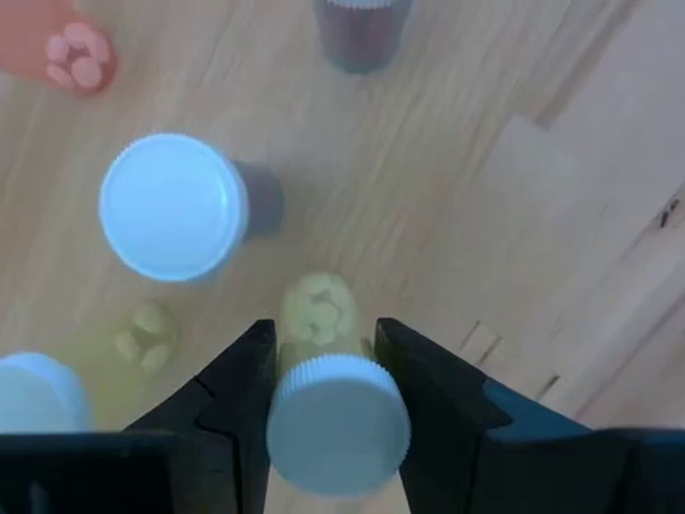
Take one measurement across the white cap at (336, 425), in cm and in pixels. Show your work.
Physical size ≈ 2.3 cm
Opposite edges: (267, 425), (408, 425)
Size in the image = 408 - 267 = 141 px
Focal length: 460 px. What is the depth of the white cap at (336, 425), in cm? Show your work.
Depth = focal length · physical size / size in the image = 460 · 2.3 / 141 = 7.5 cm
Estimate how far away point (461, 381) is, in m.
0.073
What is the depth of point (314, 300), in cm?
13.6
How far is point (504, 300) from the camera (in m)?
0.175
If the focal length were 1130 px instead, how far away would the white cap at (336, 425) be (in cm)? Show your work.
Depth = focal length · physical size / size in the image = 1130 · 2.3 / 141 = 18.4 cm
